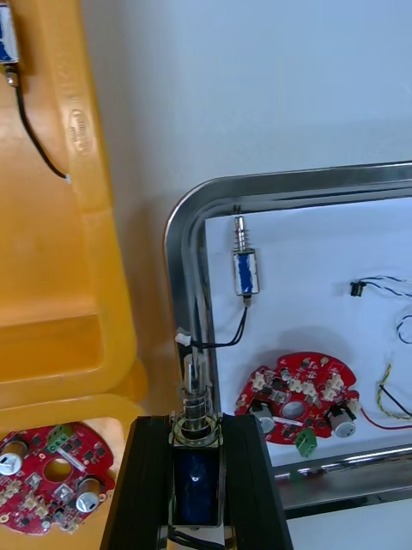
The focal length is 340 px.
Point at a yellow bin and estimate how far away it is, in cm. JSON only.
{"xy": [64, 308], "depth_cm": 22.9}
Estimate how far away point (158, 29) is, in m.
0.198
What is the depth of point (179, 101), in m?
0.208
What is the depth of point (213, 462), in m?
0.093
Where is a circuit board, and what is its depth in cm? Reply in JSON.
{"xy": [304, 390], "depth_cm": 24.9}
